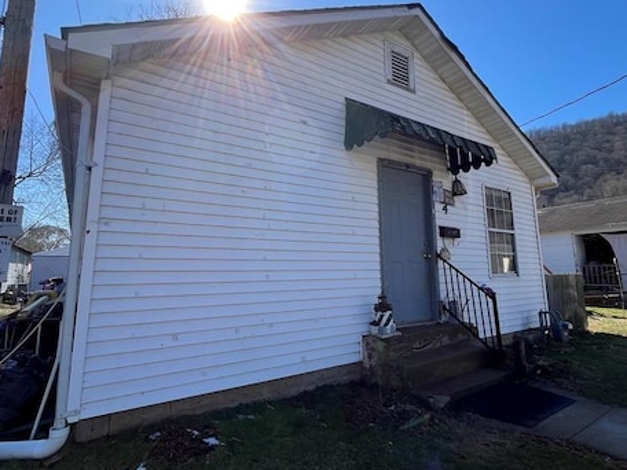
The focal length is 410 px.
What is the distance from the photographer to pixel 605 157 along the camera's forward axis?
23662 mm

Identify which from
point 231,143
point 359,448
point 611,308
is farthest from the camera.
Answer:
point 611,308

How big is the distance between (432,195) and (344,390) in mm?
3319

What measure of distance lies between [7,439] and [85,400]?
72cm

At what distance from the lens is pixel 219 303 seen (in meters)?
4.23

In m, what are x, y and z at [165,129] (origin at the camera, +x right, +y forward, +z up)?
(-1.50, 4.09, 1.08)

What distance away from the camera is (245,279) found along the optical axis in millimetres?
4419

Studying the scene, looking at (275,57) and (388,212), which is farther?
(388,212)

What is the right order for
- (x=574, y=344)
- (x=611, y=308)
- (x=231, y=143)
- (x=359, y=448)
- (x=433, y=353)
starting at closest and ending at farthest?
(x=359, y=448), (x=231, y=143), (x=433, y=353), (x=574, y=344), (x=611, y=308)

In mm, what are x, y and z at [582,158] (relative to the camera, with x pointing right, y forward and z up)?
(16311, 23930, 4664)

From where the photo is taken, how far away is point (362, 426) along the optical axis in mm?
3961

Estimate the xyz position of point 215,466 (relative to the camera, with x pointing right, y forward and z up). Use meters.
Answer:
(-0.72, 3.11, -1.70)

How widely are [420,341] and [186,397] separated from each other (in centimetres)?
297

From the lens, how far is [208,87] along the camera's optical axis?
4458 millimetres

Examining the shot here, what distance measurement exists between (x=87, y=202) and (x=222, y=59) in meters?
2.21

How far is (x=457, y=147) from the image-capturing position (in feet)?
19.5

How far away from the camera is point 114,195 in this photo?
3704 mm

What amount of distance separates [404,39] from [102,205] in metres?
5.52

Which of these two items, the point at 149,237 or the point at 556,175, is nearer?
the point at 149,237

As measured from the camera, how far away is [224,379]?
4163 millimetres

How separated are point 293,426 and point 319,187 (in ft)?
8.96

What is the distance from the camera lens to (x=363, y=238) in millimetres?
5551

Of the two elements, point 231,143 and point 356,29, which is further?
point 356,29
